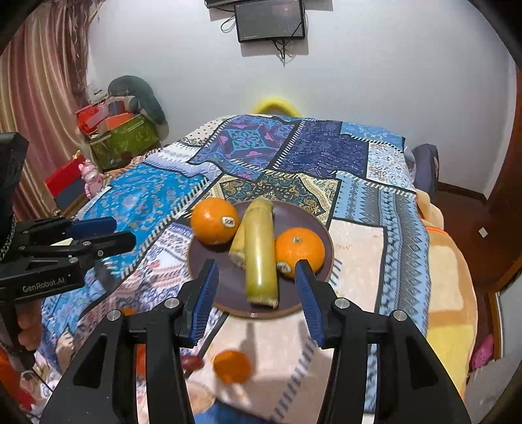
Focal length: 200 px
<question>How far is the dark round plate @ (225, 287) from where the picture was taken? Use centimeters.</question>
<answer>23.7 centimeters</answer>
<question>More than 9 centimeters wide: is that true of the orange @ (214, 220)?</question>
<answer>No</answer>
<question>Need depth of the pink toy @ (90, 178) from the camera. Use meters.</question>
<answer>0.718 meters</answer>
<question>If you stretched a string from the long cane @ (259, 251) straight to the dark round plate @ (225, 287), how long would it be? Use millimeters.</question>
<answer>68 millimeters</answer>
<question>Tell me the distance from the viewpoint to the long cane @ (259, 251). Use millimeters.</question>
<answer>214 millimeters</answer>
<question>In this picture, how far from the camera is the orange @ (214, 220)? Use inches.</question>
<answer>10.1 inches</answer>
